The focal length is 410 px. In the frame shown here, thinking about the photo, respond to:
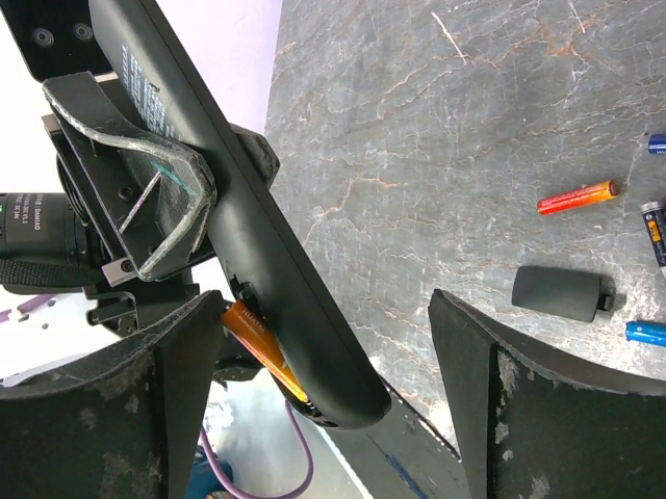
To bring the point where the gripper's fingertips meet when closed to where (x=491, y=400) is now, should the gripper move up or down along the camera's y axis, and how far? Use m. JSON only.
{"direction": "down", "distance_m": 0.017}

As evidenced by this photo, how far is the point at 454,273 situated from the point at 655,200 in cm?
14.2

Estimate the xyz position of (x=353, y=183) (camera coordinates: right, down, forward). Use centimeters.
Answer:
(2.4, -7.3, 44.4)

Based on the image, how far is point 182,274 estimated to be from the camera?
307 millimetres

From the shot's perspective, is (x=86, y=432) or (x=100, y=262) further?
(x=100, y=262)

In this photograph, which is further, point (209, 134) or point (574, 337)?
point (574, 337)

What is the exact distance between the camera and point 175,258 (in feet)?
0.549

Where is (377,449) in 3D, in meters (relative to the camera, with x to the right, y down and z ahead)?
(0.045, 0.196, 0.398)

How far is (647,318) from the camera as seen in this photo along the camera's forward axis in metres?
0.212

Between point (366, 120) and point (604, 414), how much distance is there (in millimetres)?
401

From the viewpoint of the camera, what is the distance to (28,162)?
1.884ft

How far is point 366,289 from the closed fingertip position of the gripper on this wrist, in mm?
276

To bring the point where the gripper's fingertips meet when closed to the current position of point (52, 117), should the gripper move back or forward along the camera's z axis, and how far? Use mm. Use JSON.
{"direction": "forward", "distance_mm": 41}

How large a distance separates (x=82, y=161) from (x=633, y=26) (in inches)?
11.42

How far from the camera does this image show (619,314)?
0.224 metres

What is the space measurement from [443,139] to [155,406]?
0.304 m

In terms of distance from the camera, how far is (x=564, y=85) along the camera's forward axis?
0.821 ft

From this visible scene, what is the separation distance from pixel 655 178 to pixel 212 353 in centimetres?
23.3

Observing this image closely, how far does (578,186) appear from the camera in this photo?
243mm

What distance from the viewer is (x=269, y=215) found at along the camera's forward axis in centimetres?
12.9

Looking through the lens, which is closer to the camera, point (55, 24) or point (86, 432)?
point (86, 432)

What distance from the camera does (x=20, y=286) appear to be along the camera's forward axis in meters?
0.238

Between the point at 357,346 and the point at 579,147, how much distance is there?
0.665 ft

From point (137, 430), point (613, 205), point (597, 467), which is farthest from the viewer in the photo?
point (613, 205)

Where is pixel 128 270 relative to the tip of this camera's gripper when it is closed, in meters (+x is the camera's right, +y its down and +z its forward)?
(-0.090, -0.009, 0.035)

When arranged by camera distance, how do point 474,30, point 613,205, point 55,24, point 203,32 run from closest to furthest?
point 55,24
point 613,205
point 474,30
point 203,32

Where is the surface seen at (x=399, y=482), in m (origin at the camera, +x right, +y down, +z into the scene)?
(0.062, 0.214, 0.371)
